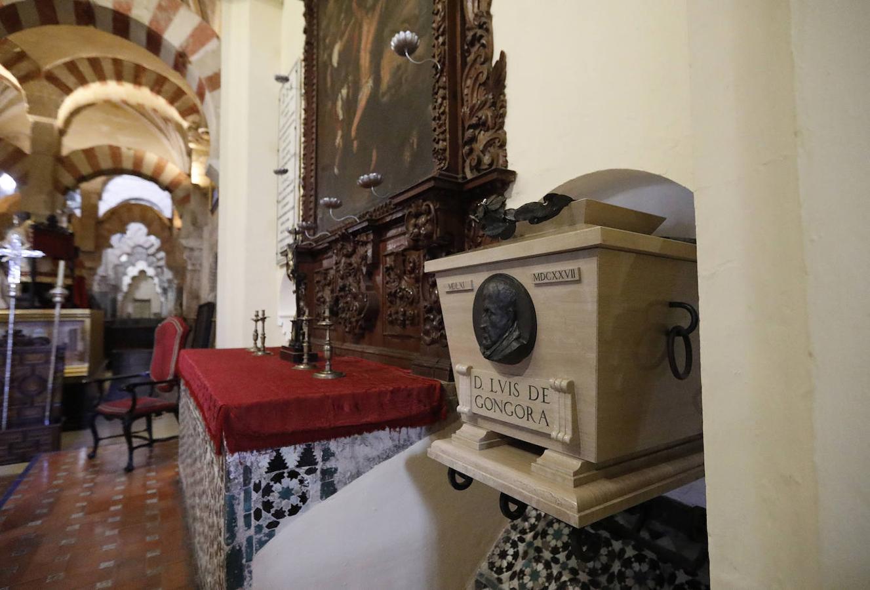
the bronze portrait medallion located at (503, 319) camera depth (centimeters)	144.7
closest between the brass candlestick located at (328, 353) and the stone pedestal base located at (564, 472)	stone pedestal base
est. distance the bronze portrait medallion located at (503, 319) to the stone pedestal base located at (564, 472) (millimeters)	415
